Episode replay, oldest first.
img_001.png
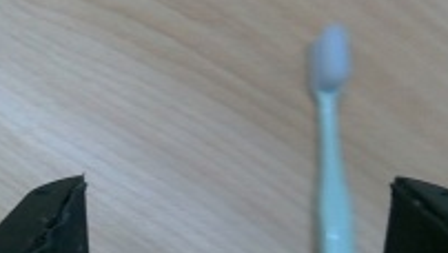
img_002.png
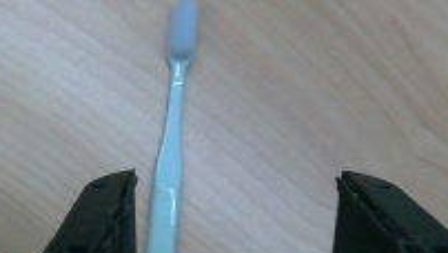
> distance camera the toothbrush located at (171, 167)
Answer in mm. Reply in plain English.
Looks like 214 mm.
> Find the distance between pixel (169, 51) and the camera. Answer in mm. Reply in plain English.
It's 223 mm away.
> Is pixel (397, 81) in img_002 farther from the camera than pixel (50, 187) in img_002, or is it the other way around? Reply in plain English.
Probably pixel (397, 81) in img_002.
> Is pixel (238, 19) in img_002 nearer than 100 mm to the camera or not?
Nope.
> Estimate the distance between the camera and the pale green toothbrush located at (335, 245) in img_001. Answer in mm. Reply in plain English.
I'd estimate 180 mm.
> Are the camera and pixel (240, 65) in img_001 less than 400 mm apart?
Yep.
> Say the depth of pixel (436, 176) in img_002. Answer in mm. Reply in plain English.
Depth: 244 mm.
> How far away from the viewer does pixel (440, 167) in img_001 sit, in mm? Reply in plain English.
I'd say 209 mm.
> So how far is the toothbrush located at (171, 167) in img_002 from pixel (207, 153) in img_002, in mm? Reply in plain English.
About 18 mm apart.
